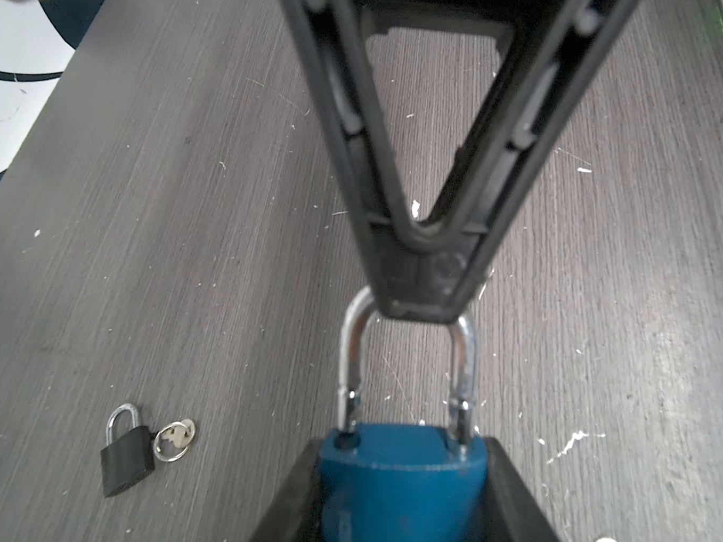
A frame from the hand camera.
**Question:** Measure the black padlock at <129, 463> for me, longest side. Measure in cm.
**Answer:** 5.6 cm

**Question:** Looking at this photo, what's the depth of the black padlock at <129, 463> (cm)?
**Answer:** 23.1 cm

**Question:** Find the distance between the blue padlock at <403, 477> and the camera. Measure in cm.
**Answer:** 7.7 cm

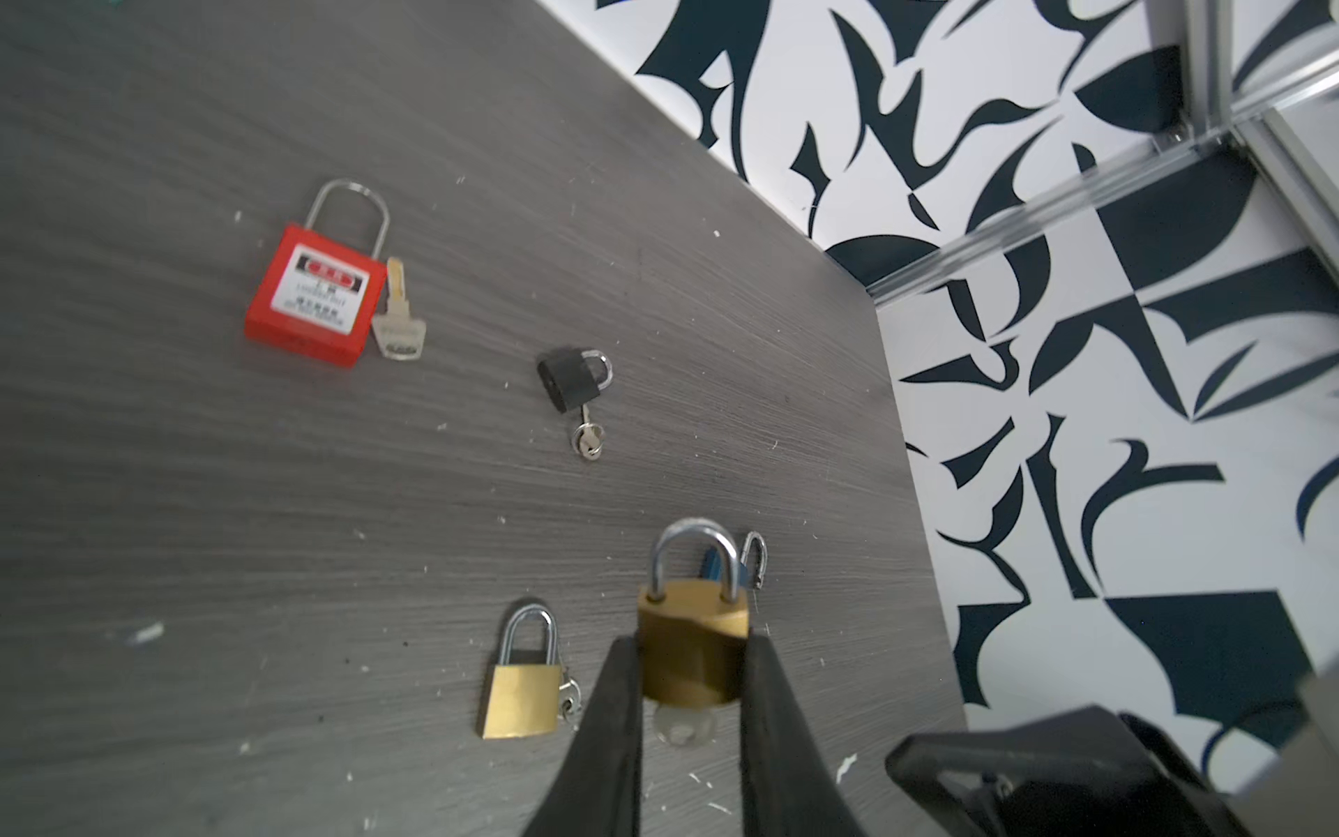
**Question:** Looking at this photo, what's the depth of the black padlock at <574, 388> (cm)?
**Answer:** 28.8 cm

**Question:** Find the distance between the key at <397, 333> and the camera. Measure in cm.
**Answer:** 23.4 cm

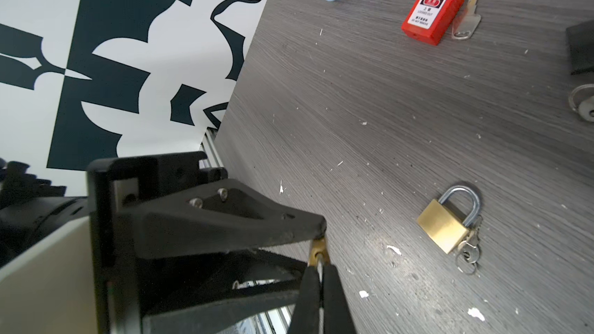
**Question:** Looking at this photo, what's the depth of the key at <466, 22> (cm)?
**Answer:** 22.3 cm

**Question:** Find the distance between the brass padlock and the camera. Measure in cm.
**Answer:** 20.2 cm

